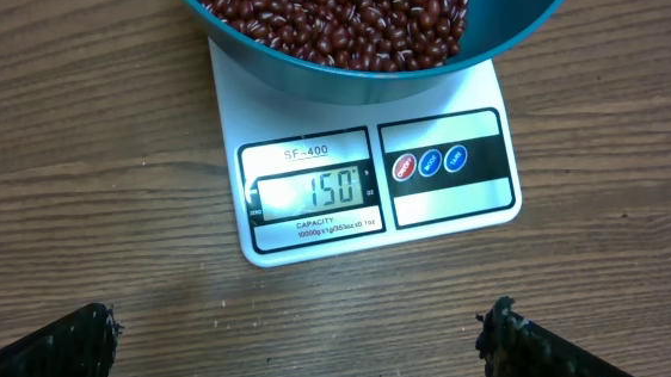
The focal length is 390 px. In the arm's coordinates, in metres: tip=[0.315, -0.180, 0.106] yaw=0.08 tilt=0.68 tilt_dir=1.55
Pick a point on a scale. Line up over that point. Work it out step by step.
Scale: pixel (445, 208)
Going straight down, the gripper lands at: (285, 301)
Gap right in the picture ~ 0.083 m
Gap up in the picture ~ 0.049 m
Picture right, in the arm's axes = (cos(yaw), sin(yaw)) = (cos(0.08), sin(0.08)) = (0.997, 0.080)
Picture up, in the arm's axes = (-sin(yaw), cos(yaw)) = (-0.080, 0.997)
Move = gap right * picture right + gap up * picture up = 0.083 * (0.997, 0.080) + 0.049 * (-0.080, 0.997) = (0.079, 0.055) m
Target = tip + move = (0.315, -0.180) + (0.079, 0.055) = (0.394, -0.125) m
Length of the move = sqrt(0.079**2 + 0.055**2) = 0.096 m
Lined up before the move (within 0.02 m)? 0.096 >= 0.02, so no
